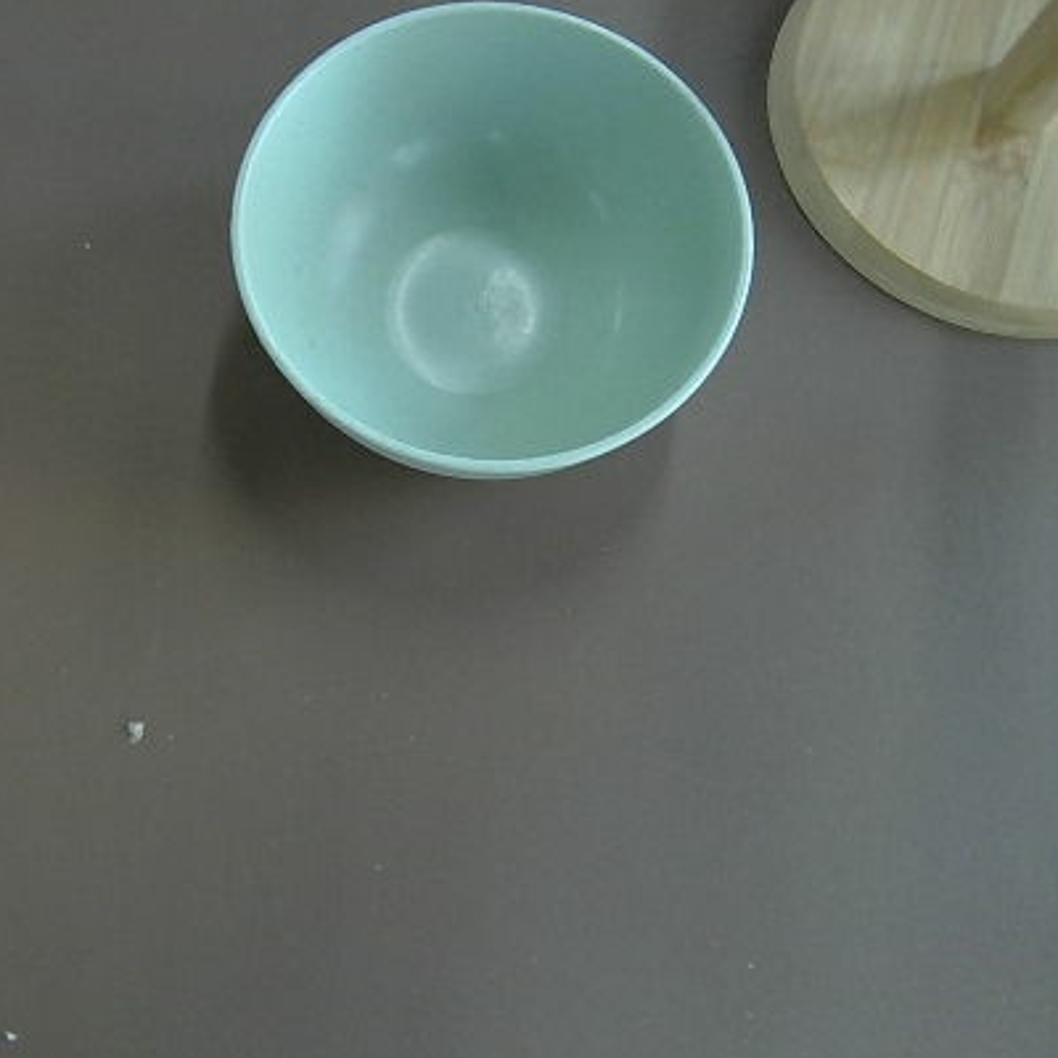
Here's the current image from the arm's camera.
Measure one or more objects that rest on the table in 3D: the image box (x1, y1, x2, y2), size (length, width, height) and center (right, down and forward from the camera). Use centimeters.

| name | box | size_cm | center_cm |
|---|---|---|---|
| mint green bowl | [233, 3, 754, 479] | [13.0, 12.8, 5.5] | [-1.3, -7.3, 34.3] |

